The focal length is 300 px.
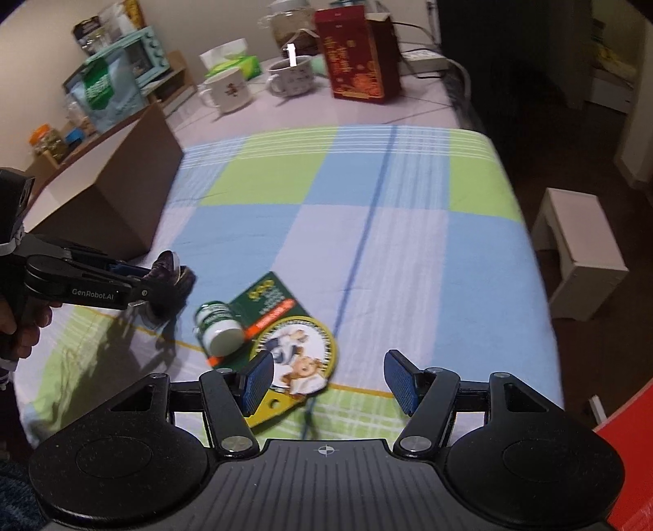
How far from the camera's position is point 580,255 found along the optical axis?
2.104ft

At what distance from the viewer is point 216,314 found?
221 mm

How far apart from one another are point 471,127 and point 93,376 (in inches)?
22.15

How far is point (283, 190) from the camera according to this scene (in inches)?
13.22

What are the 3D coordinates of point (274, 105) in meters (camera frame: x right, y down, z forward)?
(-0.098, -0.339, 0.511)

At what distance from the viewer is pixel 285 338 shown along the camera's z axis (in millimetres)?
230

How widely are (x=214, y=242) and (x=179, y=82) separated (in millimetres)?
1499

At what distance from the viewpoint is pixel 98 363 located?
25.9 centimetres

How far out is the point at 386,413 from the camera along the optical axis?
0.600 ft

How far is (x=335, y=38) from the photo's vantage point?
0.357 metres

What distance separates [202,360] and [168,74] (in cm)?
156.1

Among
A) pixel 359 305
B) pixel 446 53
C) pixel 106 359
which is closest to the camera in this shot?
pixel 359 305

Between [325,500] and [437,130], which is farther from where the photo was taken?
[437,130]

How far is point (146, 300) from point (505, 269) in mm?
296

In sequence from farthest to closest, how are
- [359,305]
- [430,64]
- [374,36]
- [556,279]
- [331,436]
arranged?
[556,279], [430,64], [374,36], [359,305], [331,436]

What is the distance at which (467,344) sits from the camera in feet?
0.641

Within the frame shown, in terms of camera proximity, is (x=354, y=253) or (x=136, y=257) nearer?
(x=354, y=253)

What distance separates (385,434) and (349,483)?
0.148m

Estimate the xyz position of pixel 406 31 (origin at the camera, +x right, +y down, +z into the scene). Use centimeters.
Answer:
(29.8, -92.4, 80.9)

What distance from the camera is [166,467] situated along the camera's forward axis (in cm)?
4.4

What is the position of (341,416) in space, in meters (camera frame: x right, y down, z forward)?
(0.010, 0.089, 0.188)

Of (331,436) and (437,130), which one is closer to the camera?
(331,436)

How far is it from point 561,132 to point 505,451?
233.6cm
